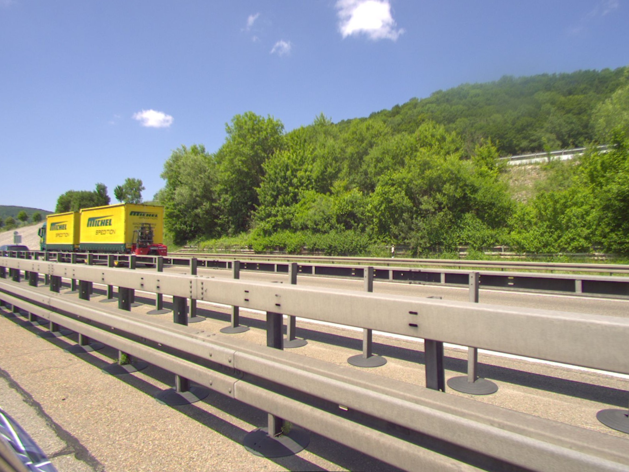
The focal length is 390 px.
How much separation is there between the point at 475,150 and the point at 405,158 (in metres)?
9.52

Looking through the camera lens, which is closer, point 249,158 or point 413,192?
point 413,192

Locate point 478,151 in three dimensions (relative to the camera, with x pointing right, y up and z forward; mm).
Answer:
(13956, 6970, 33062)

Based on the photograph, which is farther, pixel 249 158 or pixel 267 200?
pixel 249 158

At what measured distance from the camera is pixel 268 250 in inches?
1299

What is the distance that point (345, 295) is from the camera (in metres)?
11.4

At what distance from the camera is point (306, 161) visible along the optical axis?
34688mm

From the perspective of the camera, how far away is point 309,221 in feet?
101

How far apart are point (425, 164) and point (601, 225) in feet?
36.0

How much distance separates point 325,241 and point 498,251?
1180 centimetres

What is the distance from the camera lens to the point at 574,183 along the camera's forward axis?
22.5m

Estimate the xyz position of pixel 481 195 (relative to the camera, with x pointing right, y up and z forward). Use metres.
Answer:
(9.47, 2.21, 22.06)

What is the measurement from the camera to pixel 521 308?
29.4ft

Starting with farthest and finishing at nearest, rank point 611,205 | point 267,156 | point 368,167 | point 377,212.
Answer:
point 267,156, point 368,167, point 377,212, point 611,205

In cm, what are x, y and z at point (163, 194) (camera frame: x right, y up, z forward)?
(-1832, 487, 4798)

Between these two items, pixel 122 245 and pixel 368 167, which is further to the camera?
pixel 368 167

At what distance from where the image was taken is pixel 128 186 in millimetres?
79845

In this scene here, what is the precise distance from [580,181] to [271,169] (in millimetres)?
22589

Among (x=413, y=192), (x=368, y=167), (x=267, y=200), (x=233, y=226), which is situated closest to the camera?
(x=413, y=192)

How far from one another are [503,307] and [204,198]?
36514mm

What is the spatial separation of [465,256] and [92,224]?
25420mm

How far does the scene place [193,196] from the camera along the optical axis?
39257 millimetres

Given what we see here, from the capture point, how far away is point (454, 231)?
2286 cm
